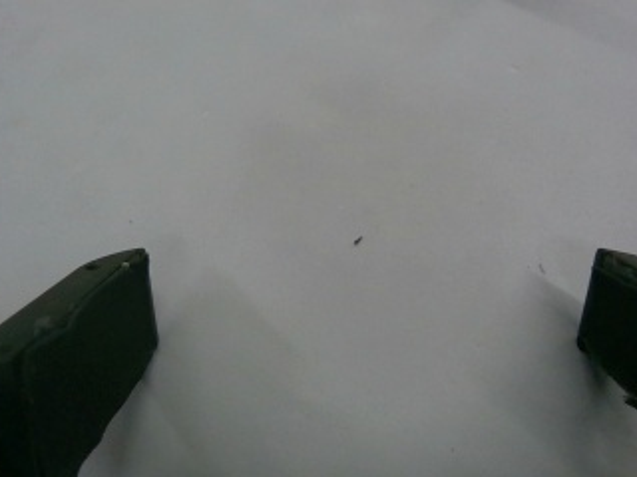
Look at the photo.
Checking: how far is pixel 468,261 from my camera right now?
103 mm.
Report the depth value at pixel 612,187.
111 mm.
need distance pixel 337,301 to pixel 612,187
79 mm.
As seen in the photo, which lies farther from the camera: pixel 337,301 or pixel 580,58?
Pixel 580,58.
